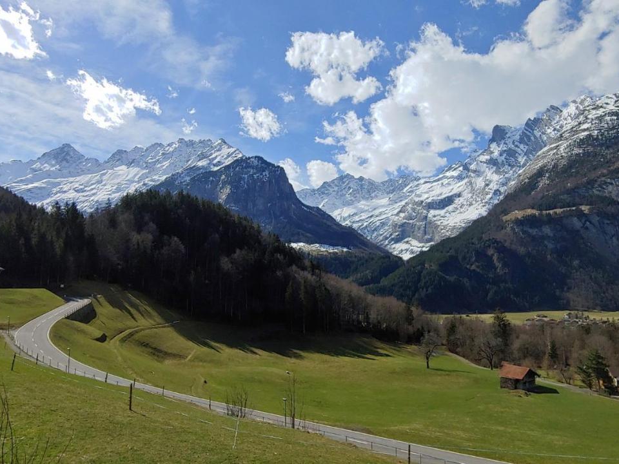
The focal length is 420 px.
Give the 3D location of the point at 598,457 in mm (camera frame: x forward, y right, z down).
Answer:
(40335, 27729, 21721)

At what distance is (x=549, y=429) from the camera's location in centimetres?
5234

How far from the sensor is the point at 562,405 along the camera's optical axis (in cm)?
6482

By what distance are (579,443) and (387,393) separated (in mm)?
29962

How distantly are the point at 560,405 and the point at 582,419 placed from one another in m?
9.60

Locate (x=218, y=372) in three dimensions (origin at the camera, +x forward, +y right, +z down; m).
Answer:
(70.00, -14.90, 23.14)

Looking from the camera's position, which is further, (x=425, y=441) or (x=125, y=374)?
(x=125, y=374)

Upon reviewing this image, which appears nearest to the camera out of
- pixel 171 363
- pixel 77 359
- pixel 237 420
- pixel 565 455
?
pixel 237 420

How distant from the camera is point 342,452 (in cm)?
2856

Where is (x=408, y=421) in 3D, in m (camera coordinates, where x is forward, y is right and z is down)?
(52.90, 12.42, 23.80)

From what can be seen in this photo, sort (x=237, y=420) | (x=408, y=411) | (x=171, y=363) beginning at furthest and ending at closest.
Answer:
(x=171, y=363) → (x=408, y=411) → (x=237, y=420)

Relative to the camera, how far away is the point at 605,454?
41906 mm

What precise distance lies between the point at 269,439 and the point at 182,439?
23.5ft

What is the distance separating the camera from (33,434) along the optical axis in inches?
761

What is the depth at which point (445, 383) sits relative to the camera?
79.2 m

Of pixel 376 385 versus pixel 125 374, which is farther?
pixel 376 385

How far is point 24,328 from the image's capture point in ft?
192

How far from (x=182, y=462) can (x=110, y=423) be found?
627 centimetres

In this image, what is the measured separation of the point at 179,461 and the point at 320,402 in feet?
144

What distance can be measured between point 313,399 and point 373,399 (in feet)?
33.9

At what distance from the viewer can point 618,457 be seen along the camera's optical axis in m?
40.0

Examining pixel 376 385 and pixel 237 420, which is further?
pixel 376 385

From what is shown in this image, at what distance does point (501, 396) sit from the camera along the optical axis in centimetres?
6898
